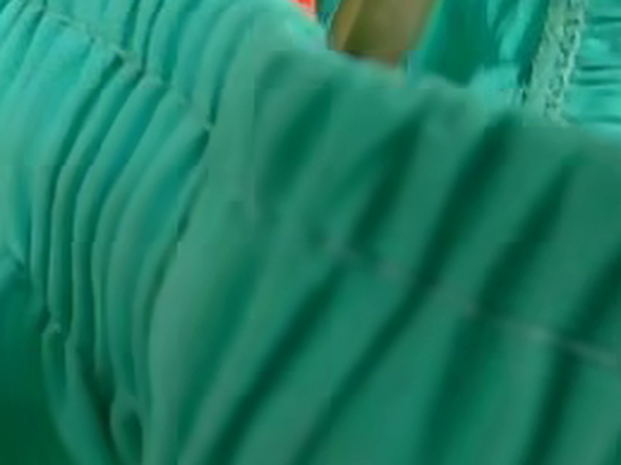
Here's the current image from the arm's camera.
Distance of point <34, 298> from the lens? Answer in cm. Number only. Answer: 7.2
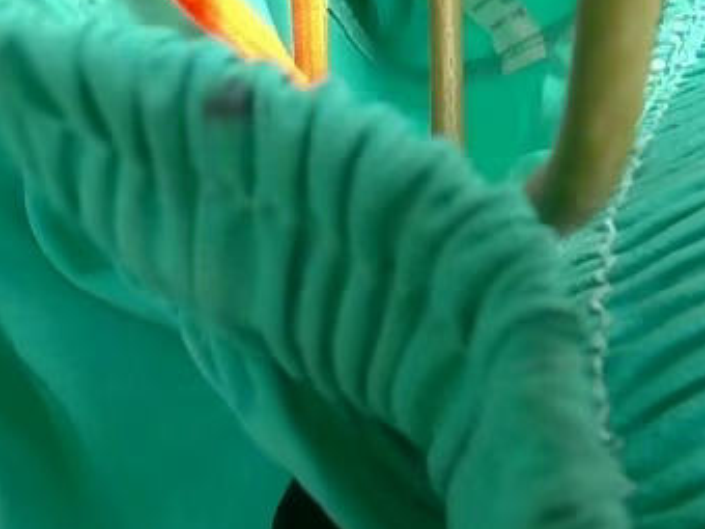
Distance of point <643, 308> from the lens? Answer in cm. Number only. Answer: 7.0
